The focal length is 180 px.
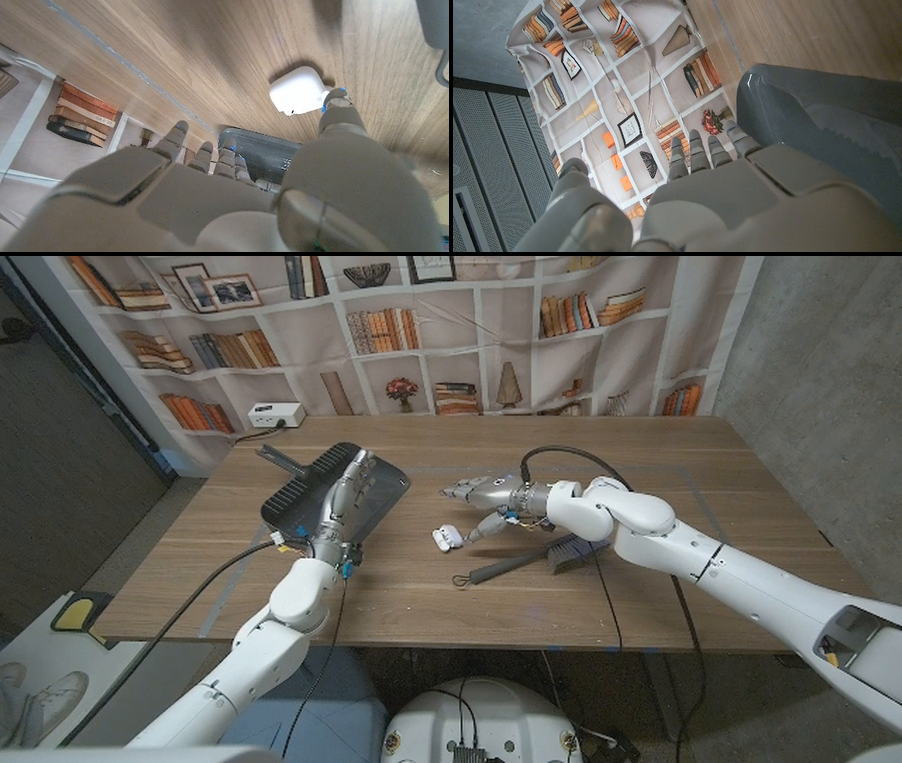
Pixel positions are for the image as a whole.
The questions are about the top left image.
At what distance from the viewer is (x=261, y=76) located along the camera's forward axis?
0.21 metres

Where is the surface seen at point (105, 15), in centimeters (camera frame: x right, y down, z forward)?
(-12.3, -10.8, 21.1)

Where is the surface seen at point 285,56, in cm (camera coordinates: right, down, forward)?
(6.0, -6.2, 17.5)

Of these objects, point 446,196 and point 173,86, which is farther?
point 446,196

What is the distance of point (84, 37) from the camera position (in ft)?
0.88

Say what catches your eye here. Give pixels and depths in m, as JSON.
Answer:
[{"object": "case", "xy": [299, 92], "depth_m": 0.180}]

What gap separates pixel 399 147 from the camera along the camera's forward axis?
9.68 inches

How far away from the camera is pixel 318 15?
0.433 ft

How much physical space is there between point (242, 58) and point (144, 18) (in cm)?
10.4

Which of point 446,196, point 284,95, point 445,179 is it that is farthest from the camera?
point 446,196

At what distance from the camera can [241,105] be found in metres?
0.29

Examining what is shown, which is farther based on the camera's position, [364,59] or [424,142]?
[424,142]

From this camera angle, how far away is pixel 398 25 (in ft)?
0.39

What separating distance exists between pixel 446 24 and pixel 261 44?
0.393 feet

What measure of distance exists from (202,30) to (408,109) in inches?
8.90

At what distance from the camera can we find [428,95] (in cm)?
15.6

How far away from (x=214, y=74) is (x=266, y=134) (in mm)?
172

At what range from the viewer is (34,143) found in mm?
420
